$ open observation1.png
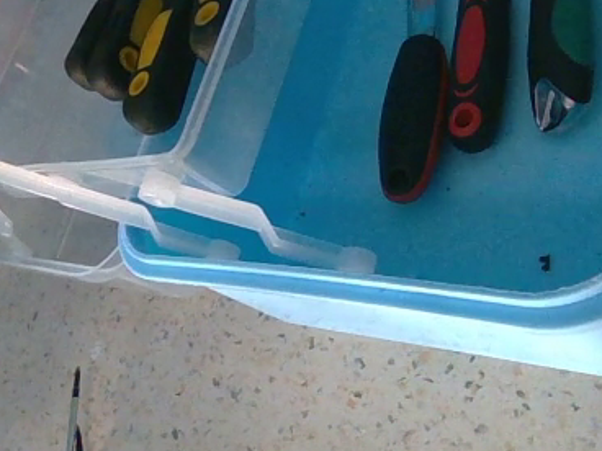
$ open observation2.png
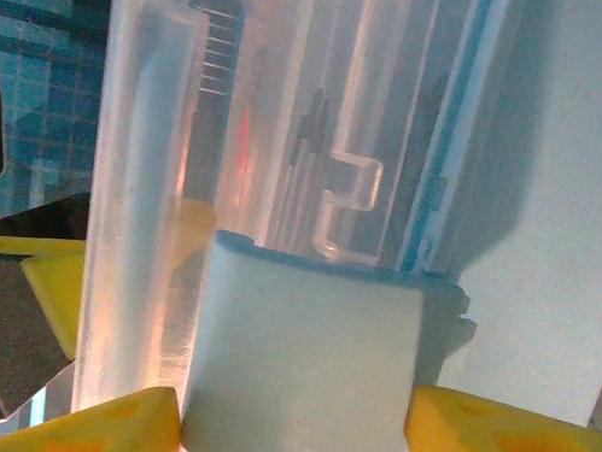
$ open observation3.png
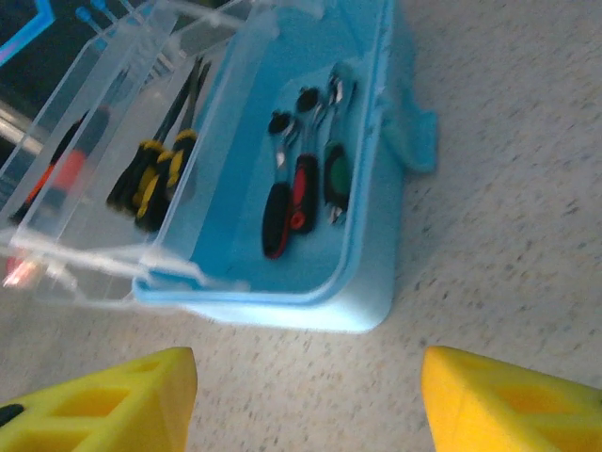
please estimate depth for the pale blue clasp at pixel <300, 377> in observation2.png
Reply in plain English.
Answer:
Close to 8.7 cm.
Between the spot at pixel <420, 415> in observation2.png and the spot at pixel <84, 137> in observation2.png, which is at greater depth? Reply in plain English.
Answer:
I'd go with the spot at pixel <84, 137> in observation2.png.
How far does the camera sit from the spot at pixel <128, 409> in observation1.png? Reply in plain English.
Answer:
About 26.5 cm.
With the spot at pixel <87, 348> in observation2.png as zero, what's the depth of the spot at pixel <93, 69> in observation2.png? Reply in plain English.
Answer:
by 52.9 cm
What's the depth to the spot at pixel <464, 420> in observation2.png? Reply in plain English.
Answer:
The camera is 7.3 cm from the spot at pixel <464, 420> in observation2.png.
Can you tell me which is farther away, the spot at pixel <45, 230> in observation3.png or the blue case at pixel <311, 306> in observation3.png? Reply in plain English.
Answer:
The spot at pixel <45, 230> in observation3.png lies farther out.
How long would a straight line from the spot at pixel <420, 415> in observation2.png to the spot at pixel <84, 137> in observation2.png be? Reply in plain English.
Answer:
Best guess: 67.5 cm.
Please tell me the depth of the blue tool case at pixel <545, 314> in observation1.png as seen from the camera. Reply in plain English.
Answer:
It's about 11.1 cm away.
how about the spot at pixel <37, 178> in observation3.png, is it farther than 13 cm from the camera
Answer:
yep
